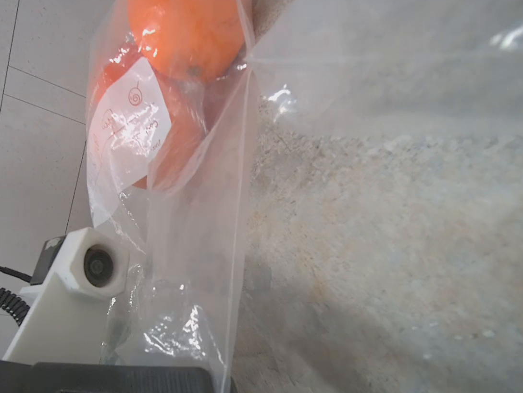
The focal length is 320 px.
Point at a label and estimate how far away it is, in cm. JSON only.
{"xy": [129, 125], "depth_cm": 20.9}
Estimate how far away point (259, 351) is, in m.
0.163
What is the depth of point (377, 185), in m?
0.122
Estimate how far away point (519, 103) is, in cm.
8.9
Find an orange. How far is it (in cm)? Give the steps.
Position in the image: (183, 13)
Edge pixels: (127, 11), (250, 11)
Size in pixels = 250 − 127 = 123 px
Actual size ≈ 7.3 cm
Depth = focal length × actual size ÷ size in pixels = 320 × 7.3 ÷ 123 = 19.0 cm
